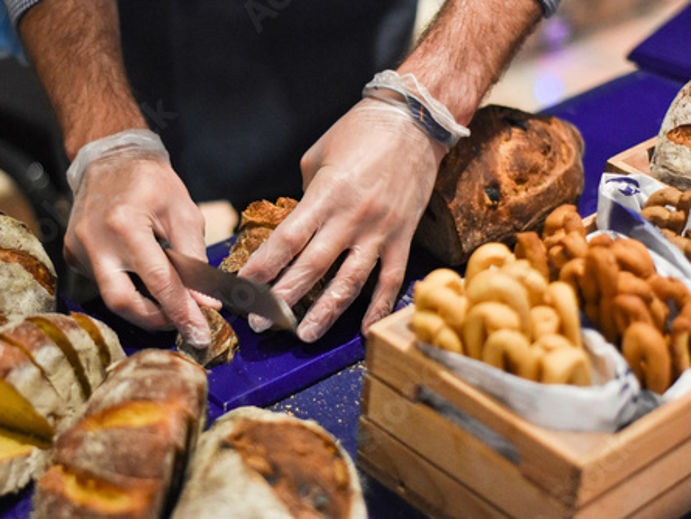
The true width of the bread knife @ x=233, y=291 is 2.2cm.
The distance from the camera to the crusty bread loaf @ x=38, y=372 is 72.3cm.
A grasp on the clear plastic glove @ x=351, y=216 requires a jaw opening of about 8.6cm.
Checking the bread knife @ x=233, y=291 against the white paper liner @ x=558, y=400, the one with less depth is the white paper liner.
